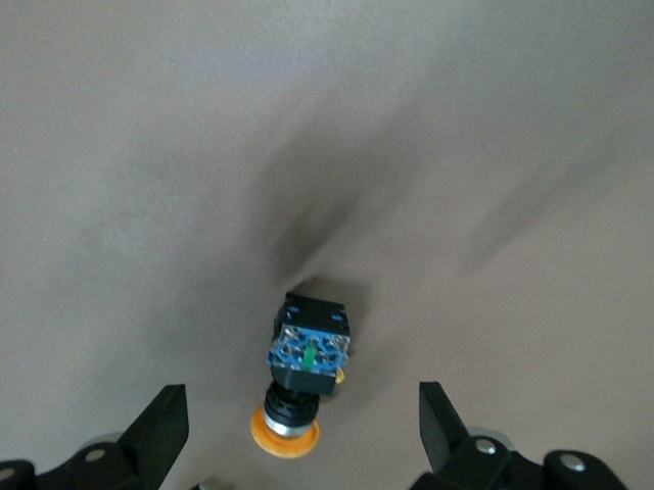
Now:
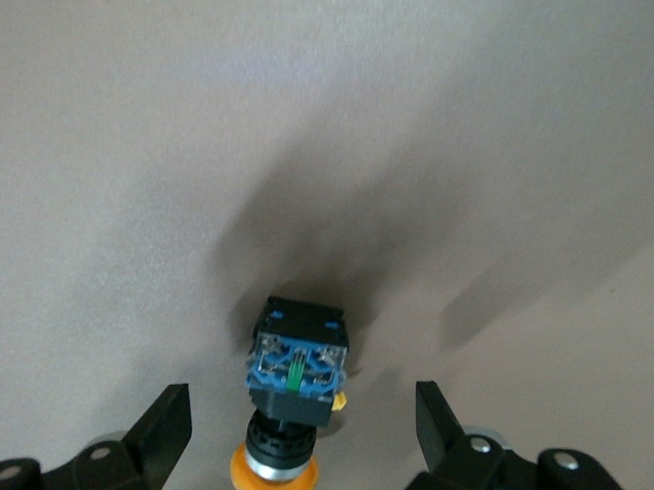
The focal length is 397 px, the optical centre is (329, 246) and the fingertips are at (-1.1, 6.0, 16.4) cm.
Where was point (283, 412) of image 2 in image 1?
[298, 385]
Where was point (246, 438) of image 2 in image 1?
[264, 402]
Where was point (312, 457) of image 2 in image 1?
[315, 419]
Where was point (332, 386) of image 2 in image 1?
[337, 365]
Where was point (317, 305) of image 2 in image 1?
[324, 301]
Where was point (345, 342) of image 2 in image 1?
[348, 332]
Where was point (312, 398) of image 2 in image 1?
[321, 373]
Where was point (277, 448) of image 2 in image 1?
[291, 411]
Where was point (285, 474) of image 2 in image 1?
[295, 431]
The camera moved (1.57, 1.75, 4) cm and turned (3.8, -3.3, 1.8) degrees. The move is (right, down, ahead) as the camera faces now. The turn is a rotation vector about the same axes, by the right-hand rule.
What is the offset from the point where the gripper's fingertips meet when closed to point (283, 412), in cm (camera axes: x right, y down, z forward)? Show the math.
Same point in image 1: (298, 385)
Lens distortion: small
Without the rotation = (298, 385) rotated by (-3.8, 3.3, -1.8) degrees = (325, 415)
Shift in x = 325 - 283 = 42 px
Pixels from centre = 325 - 329 = -4 px
Depth = (focal length * move right - pixels from centre * move ahead) / shift = (397 * 1.57 - (-4) * 4) / 42 = (623.29 - (-16)) / 42 = 639.29 / 42 = 15.2 cm
Right of the camera = (x - centre x) * depth / focal length = (283 - 329) * 15.2 / 397 = -1.8 cm
Down from the camera = (y - centre y) * depth / focal length = (412 - 246) * 15.2 / 397 = 6.4 cm
Offset = (right, down, depth) - fingertips = (-1.8, 6.4, 15.2) - (-1.1, 6.0, 16.4) = (-0.7, 0.4, -1.2) cm
Between the fingers? yes
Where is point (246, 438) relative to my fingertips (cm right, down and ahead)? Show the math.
Same point in image 1: (264, 402)
Lens distortion: small
Without the rotation = (264, 402) rotated by (-3.8, 3.3, -1.8) degrees = (291, 434)
Shift in x = 291 - 246 = 45 px
Pixels from centre = 291 - 329 = -38 px
Depth = (focal length * move right - pixels from centre * move ahead) / shift = (397 * 1.57 - (-38) * 4) / 45 = (623.29 - (-152)) / 45 = 775.29 / 45 = 17.2 cm
Right of the camera = (x - centre x) * depth / focal length = (246 - 329) * 17.2 / 397 = -3.6 cm
Down from the camera = (y - centre y) * depth / focal length = (438 - 246) * 17.2 / 397 = 8.3 cm
Offset = (right, down, depth) - fingertips = (-3.6, 8.3, 17.2) - (-1.1, 6.0, 16.4) = (-2.5, 2.3, 0.8) cm
Between the fingers? no
